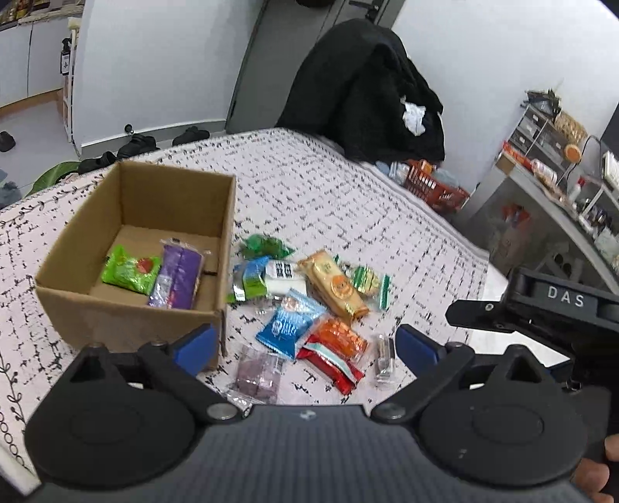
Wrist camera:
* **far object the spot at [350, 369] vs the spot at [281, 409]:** The spot at [350, 369]
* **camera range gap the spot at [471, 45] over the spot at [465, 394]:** 62.1 cm
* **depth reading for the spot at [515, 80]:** 63.4 cm
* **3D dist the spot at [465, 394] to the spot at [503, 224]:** 94.2 cm
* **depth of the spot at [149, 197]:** 30.8 cm
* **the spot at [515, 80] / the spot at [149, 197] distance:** 109.5 cm
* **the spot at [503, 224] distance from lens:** 77.2 cm
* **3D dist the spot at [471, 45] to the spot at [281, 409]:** 117.1 cm
